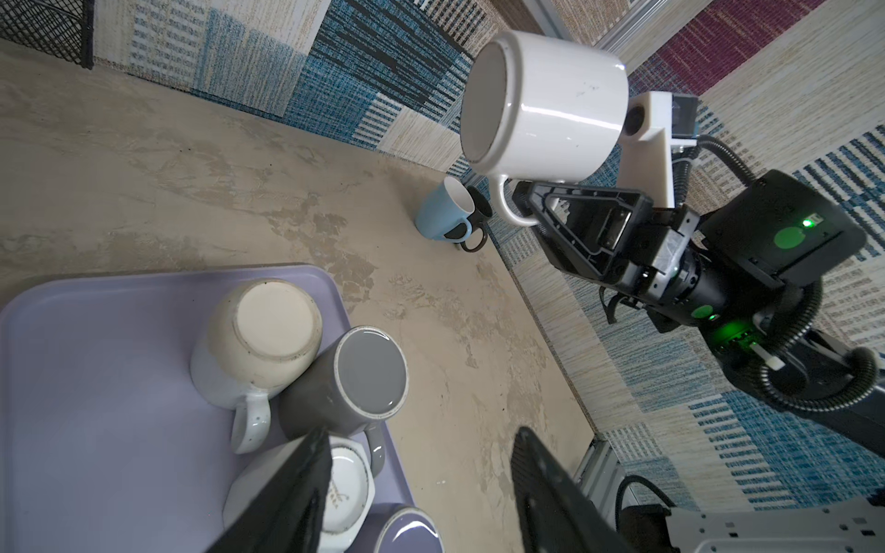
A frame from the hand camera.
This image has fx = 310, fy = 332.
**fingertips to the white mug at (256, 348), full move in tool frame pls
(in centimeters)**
Left: 12.3 cm / down: 6.7 cm / forward: 12.1 cm.

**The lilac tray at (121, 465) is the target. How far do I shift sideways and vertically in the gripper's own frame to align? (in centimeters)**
Left: 21.6 cm / down: 13.2 cm.

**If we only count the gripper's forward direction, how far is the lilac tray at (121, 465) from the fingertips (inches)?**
3.2 in.

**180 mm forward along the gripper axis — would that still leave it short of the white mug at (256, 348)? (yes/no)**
No.

